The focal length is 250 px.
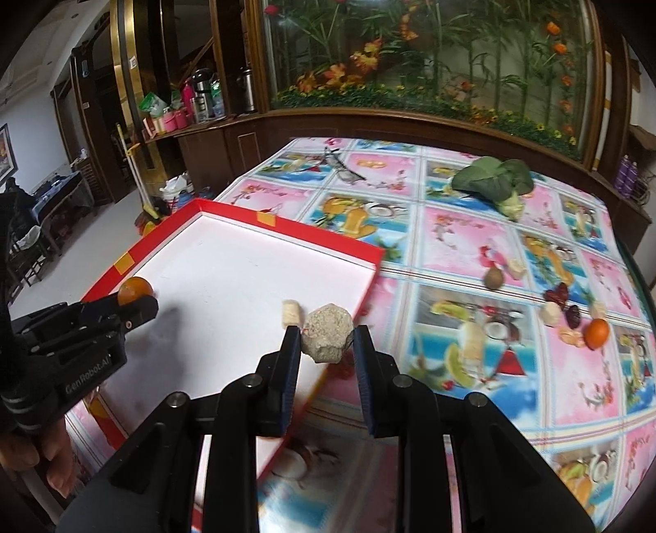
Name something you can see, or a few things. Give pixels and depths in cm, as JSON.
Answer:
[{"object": "leafy green vegetable", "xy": [492, 181], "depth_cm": 28.8}, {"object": "brown fruit", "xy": [494, 278], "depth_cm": 19.6}]

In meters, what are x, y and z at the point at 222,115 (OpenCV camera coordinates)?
(-0.596, -0.901, 1.177)

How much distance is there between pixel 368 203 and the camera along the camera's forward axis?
325 mm

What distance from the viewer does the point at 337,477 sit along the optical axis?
0.375 feet

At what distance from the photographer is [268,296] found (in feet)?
0.693

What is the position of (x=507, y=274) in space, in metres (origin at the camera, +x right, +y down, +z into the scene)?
(0.195, 0.004, 0.219)

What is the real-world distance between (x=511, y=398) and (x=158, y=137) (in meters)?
1.933

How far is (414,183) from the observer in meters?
0.366

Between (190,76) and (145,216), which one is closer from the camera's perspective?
(190,76)

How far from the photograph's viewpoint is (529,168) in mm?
803

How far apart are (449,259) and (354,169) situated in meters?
0.242

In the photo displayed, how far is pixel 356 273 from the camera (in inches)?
8.95

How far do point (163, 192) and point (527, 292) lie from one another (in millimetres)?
1954

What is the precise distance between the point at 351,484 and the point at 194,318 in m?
0.176

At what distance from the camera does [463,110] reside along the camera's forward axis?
83.6 centimetres

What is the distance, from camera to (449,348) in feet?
0.564

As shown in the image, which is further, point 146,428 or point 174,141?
point 174,141

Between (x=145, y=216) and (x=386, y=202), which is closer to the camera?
(x=386, y=202)
